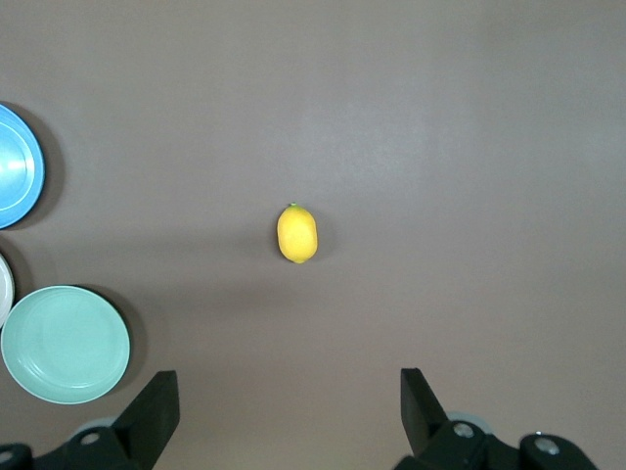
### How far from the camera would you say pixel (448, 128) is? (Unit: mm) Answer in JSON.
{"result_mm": 596}

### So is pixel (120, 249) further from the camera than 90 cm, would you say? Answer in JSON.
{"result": false}

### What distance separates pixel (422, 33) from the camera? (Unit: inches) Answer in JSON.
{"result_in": 22.6}

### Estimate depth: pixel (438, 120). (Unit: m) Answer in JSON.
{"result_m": 0.594}

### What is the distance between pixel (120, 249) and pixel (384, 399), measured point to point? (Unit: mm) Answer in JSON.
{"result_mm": 509}

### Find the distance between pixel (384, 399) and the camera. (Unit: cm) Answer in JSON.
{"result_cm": 65.6}

